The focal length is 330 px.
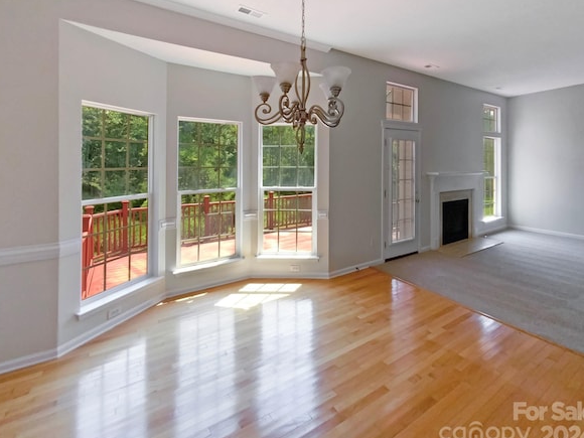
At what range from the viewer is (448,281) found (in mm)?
4225

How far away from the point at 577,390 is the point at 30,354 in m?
3.92

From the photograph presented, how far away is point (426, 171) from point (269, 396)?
474 cm

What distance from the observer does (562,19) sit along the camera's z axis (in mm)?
3453

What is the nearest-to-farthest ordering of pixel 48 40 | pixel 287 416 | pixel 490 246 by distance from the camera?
pixel 287 416, pixel 48 40, pixel 490 246

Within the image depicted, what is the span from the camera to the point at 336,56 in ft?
14.1

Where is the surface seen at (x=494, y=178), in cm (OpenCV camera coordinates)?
(466, -92, 746)

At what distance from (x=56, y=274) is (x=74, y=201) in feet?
1.99

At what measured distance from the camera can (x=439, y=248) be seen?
19.2 feet

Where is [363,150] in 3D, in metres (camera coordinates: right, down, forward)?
(1.03, -0.98, 4.67)

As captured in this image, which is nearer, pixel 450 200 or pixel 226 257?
pixel 226 257

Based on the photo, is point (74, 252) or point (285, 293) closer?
point (74, 252)

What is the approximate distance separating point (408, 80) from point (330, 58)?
5.56ft

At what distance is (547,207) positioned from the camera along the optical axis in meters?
6.94

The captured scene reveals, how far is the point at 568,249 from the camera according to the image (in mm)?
5725

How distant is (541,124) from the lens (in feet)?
22.6

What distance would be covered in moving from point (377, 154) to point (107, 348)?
4.04 m

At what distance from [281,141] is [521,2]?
2.82m

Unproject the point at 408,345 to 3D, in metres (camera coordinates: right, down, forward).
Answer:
(0.97, 1.06, 2.71)

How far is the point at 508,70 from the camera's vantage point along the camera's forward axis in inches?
209

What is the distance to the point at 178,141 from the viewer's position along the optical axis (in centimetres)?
383

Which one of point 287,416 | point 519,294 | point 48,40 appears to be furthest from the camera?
point 519,294

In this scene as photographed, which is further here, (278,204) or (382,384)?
(278,204)
